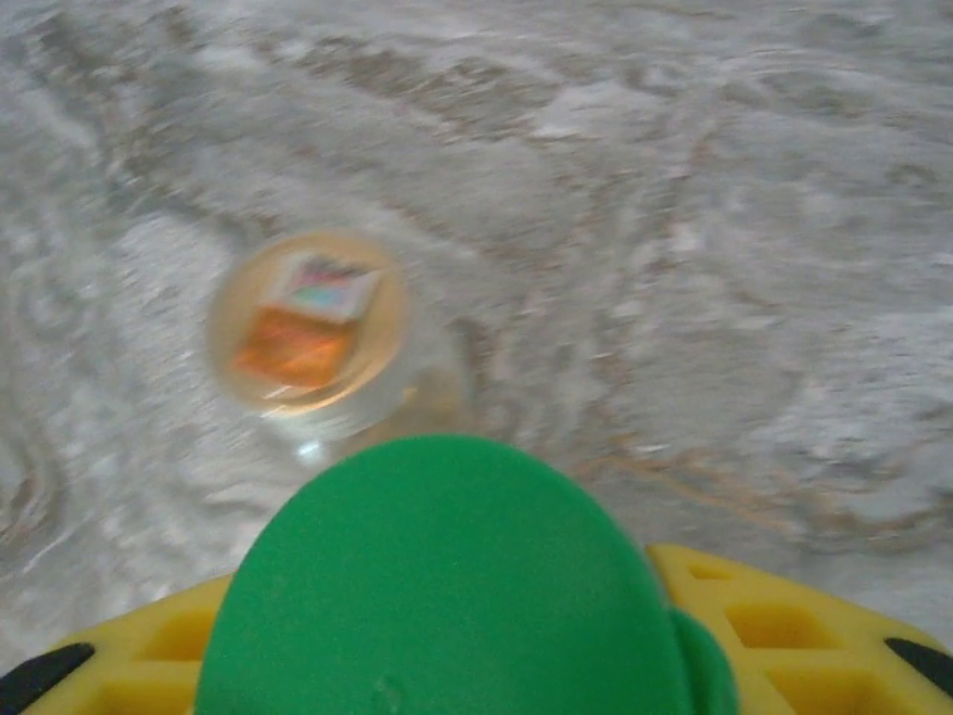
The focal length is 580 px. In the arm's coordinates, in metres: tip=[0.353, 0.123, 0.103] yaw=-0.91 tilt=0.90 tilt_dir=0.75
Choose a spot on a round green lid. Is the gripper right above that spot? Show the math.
Round green lid: at (447, 581)
Spot straight below the gripper: (485, 578)
Error right in the image ≈ 0.001 m
Error up in the image ≈ -0.004 m
Image right, in the arm's axes = (cos(yaw), sin(yaw)) = (cos(-0.91), sin(-0.91)) = (0.614, -0.790)
Image up, in the arm's axes = (-sin(yaw), cos(yaw)) = (0.790, 0.614)
Move = error right * image right + error up * image up = 0.001 * (0.614, -0.790) + (-0.004) * (0.790, 0.614) = (-0.003, -0.003) m
Goal = tip + move = (0.353, 0.123) + (-0.003, -0.003) = (0.350, 0.120) m
Distance to move = sqrt((-0.003)^2 + (-0.003)^2) = 0.004 m
Lined up (within 0.02 m)? 0.004 < 0.02, so yes
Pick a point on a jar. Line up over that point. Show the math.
Jar: at (306, 335)
Spot straight below the gripper: (485, 578)
Error right in the image ≈ -0.030 m
Error up in the image ≈ 0.040 m
Image right, in the arm's axes = (cos(yaw), sin(yaw)) = (cos(-0.91), sin(-0.91)) = (0.614, -0.790)
Image up, in the arm's axes = (-sin(yaw), cos(yaw)) = (0.790, 0.614)
Move = error right * image right + error up * image up = -0.030 * (0.614, -0.790) + 0.040 * (0.790, 0.614) = (0.013, 0.048) m
Goal = tip + move = (0.353, 0.123) + (0.013, 0.048) = (0.366, 0.171) m
Distance to move = sqrt(0.013^2 + 0.048^2) = 0.050 m
Lined up already (within 0.02 m)? 0.050 >= 0.02, so no
